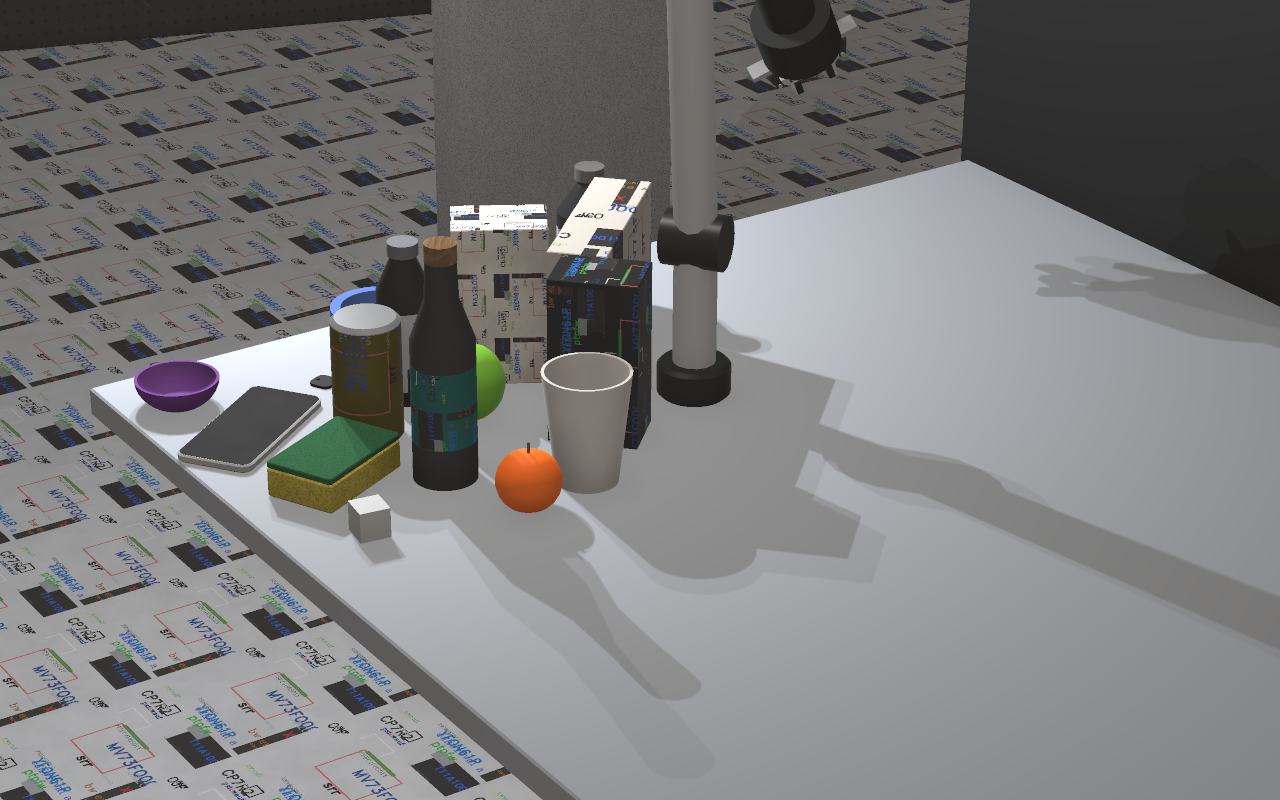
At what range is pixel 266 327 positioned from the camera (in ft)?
16.07

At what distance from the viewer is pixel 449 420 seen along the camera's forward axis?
2676 mm

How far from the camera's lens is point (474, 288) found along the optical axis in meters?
2.86

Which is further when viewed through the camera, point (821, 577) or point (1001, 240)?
point (1001, 240)

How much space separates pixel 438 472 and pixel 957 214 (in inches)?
33.58

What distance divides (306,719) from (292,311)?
1.28 m

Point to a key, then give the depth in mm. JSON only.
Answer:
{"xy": [322, 382], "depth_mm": 2904}

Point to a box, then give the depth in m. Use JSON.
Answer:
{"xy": [505, 282], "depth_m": 2.863}

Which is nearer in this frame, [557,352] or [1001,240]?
[557,352]

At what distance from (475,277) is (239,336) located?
2067 mm

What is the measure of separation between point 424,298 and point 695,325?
0.31 meters

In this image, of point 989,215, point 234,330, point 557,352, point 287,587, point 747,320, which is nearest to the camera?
point 557,352

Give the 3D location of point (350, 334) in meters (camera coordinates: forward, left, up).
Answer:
(2.729, 0.264, 0.060)

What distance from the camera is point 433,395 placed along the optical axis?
2.67 meters

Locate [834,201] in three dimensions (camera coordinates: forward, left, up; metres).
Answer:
(3.340, -0.217, 0.222)

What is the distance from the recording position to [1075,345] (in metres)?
3.00

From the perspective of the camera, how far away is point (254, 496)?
8.843ft

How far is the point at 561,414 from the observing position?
8.747 ft

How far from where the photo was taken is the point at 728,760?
2307mm
